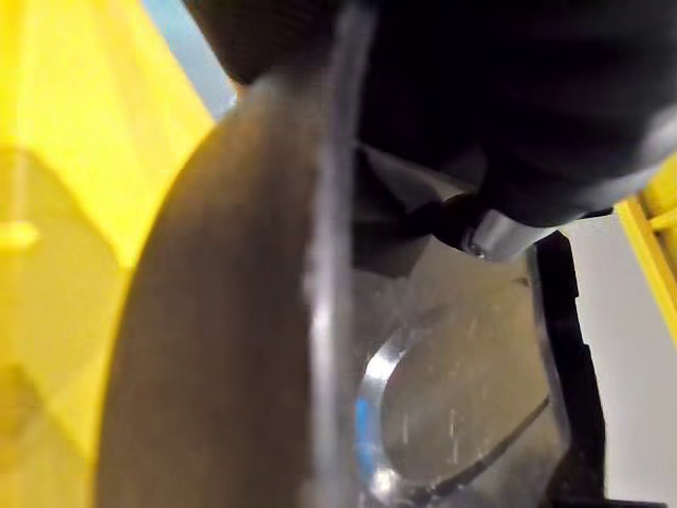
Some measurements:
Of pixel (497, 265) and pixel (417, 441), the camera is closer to pixel (417, 441).
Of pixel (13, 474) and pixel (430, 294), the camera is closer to pixel (13, 474).
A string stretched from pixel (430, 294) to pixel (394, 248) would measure 27 millimetres.
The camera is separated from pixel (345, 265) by 105 millimetres.
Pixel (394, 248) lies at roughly 117 millimetres from the camera.
